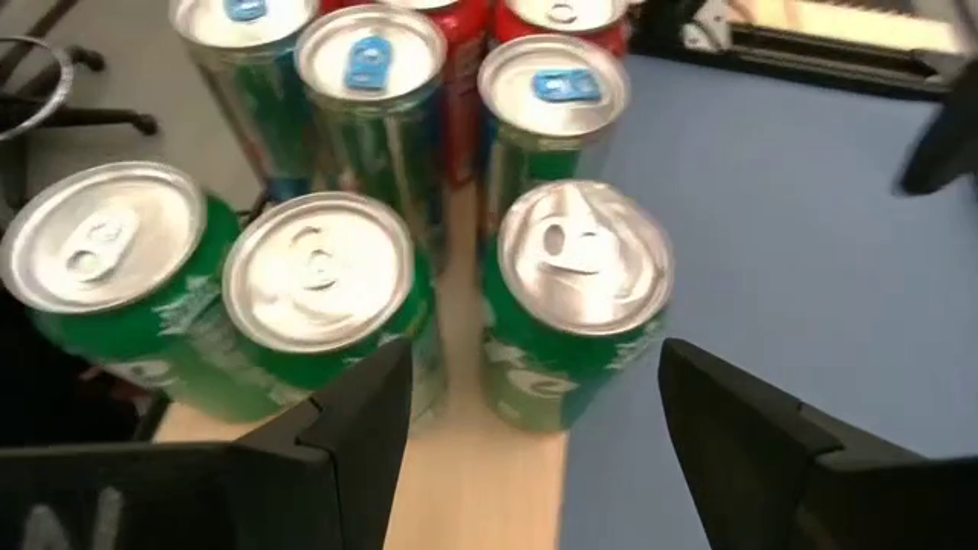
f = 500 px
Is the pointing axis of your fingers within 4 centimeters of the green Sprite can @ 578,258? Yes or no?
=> yes
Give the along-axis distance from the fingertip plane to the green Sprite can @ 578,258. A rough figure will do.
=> Still 4 centimeters.
